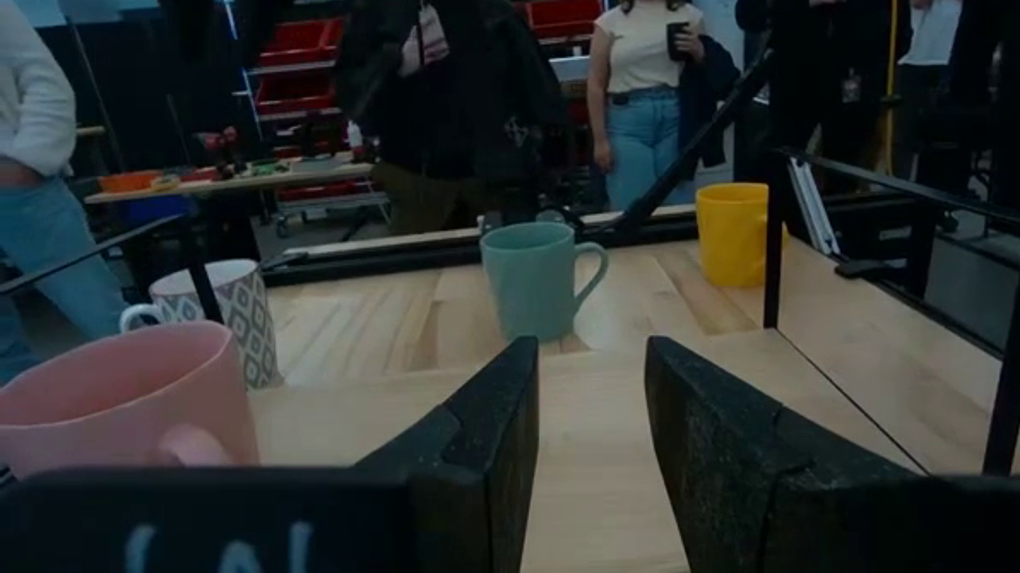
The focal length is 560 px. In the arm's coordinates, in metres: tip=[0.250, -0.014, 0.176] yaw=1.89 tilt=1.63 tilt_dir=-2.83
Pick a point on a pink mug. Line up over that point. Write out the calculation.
Pink mug: pixel (118, 418)
Where the gripper would land: below the image
Gap right in the image ≈ -0.182 m
Gap up in the image ≈ 0.086 m
Image right, in the arm's axes = (cos(yaw), sin(yaw)) = (cos(1.89), sin(1.89)) = (-0.314, 0.949)
Image up, in the arm's axes = (-sin(yaw), cos(yaw)) = (-0.949, -0.314)
Move = gap right · image right + gap up · image up = -0.182 · (-0.314, 0.949) + 0.086 · (-0.949, -0.314) = (-0.024, -0.200) m
Goal = tip + move = (0.250, -0.014) + (-0.024, -0.200) = (0.226, -0.214) m
Distance to move = √((-0.024)² + (-0.200)²) = 0.201 m
Already lined up (within 0.02 m)? 0.201 ≥ 0.02, so no
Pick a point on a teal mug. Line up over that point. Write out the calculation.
Teal mug: pixel (539, 277)
Where the gripper would land: below the image
Gap right in the image ≈ -0.030 m
Gap up in the image ≈ 0.391 m
Image right, in the arm's axes = (cos(yaw), sin(yaw)) = (cos(1.89), sin(1.89)) = (-0.314, 0.949)
Image up, in the arm's axes = (-sin(yaw), cos(yaw)) = (-0.949, -0.314)
Move = gap right · image right + gap up · image up = -0.030 · (-0.314, 0.949) + 0.391 · (-0.949, -0.314) = (-0.362, -0.151) m
Goal = tip + move = (0.250, -0.014) + (-0.362, -0.151) = (-0.112, -0.165) m
Distance to move = √((-0.362)² + (-0.151)²) = 0.392 m
Already lined up (within 0.02 m)? 0.392 ≥ 0.02, so no
